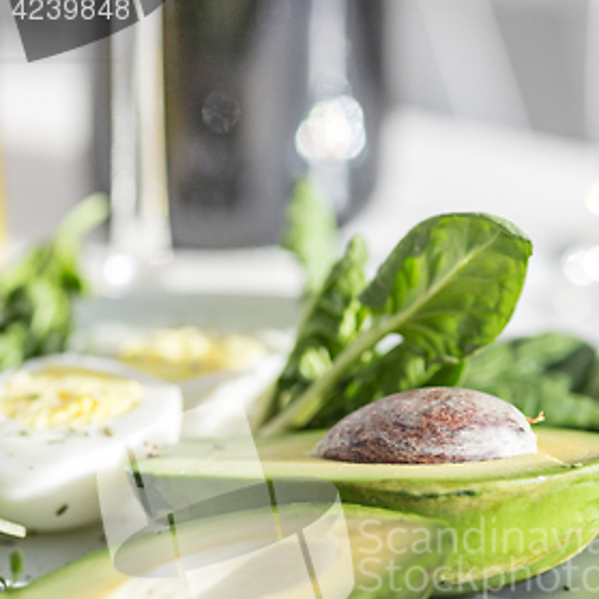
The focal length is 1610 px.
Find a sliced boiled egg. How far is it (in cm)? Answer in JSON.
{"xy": [202, 370], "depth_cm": 40.8}
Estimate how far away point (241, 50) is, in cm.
53.7
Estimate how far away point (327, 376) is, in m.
0.358
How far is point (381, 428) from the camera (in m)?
0.310
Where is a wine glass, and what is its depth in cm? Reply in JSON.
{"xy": [136, 159], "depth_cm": 55.1}
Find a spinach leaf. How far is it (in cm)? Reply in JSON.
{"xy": [419, 314], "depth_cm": 34.3}
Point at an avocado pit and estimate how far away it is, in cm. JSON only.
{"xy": [430, 430], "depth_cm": 30.4}
